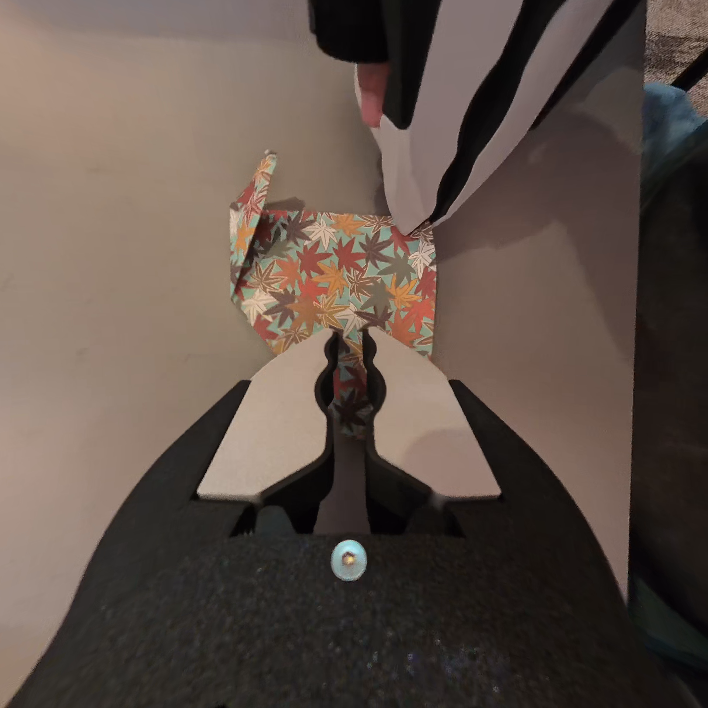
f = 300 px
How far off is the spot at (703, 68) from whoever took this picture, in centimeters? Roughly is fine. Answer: 44 cm
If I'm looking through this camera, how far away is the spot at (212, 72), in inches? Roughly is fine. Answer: 7 in
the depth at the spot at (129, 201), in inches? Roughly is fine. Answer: 6 in
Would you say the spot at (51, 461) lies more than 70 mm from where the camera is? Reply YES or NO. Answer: YES
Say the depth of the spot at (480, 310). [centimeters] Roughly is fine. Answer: 15 cm
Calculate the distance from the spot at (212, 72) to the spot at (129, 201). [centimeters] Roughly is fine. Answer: 9 cm
